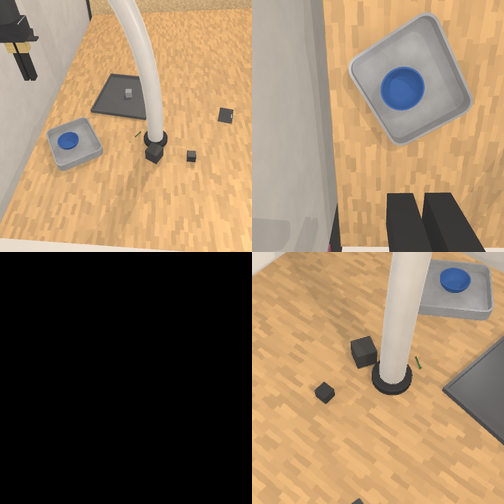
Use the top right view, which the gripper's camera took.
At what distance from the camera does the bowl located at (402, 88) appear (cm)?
Looks like 41 cm.
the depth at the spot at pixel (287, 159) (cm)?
It's about 29 cm away.
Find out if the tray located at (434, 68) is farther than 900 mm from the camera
Nope
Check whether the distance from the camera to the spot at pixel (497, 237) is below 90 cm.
Yep
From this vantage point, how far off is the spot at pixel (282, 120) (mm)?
Around 271 mm.
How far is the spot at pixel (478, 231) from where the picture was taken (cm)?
Close to 56 cm.
